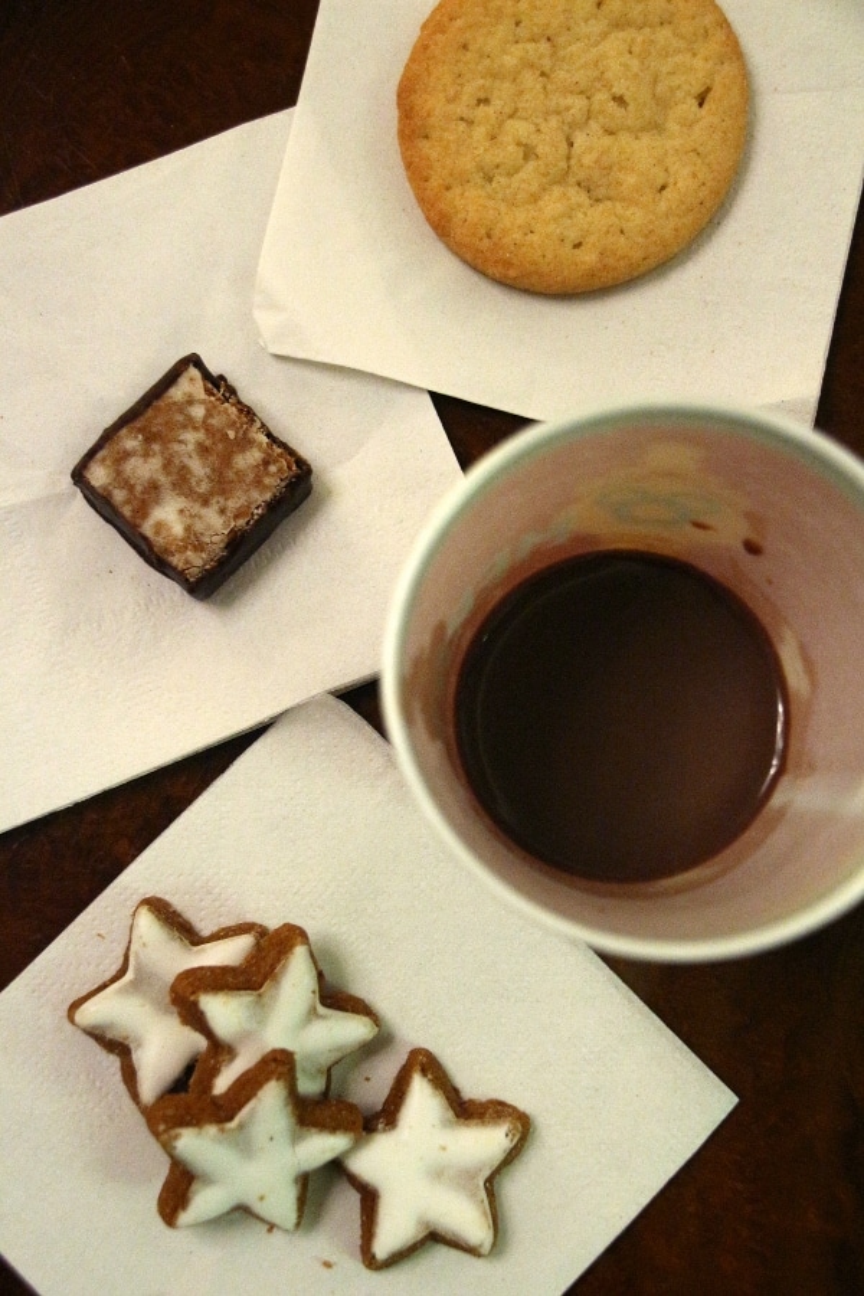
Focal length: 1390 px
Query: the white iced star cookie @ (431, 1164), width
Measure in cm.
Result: 3.8
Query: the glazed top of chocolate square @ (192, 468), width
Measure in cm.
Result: 3.3
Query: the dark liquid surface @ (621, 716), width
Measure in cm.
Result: 5.7
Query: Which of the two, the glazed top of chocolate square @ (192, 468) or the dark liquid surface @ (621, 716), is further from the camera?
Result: glazed top of chocolate square
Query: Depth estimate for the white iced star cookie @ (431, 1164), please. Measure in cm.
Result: 27.6
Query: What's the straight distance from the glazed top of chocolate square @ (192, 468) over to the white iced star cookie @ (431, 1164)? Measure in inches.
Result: 5.8
